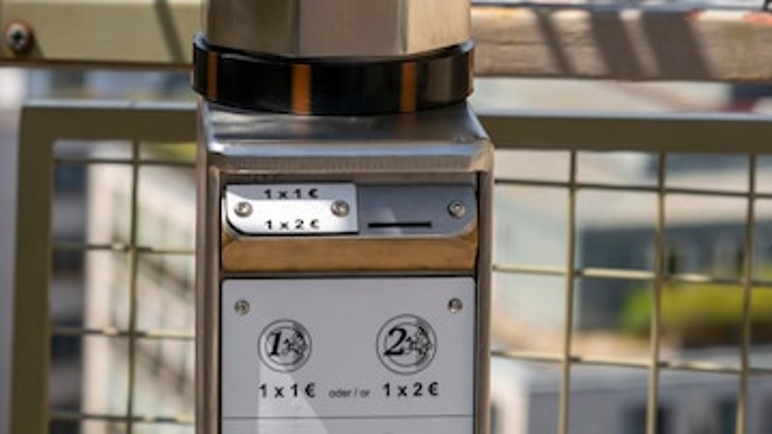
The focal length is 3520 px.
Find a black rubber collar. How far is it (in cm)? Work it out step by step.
Location: (332, 82)
Edge pixels: (194, 80), (472, 82)
Span in pixels = √((472 - 194)² + (82 - 80)²) = 278 px
Physical span ≈ 16.3 cm
Distance = focal length · physical span / span in pixels = 3520 · 16.3 / 278 = 206.4 cm
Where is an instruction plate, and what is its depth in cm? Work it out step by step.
Location: (347, 355)
Edge pixels: (222, 357), (474, 351)
Span in pixels = √((474 - 222)² + (357 - 351)²) = 252 px
Physical span ≈ 14.4 cm
Distance = focal length · physical span / span in pixels = 3520 · 14.4 / 252 = 201.1 cm
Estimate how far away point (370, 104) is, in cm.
205.7
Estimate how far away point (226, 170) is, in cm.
201.7
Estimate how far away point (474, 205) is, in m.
2.029
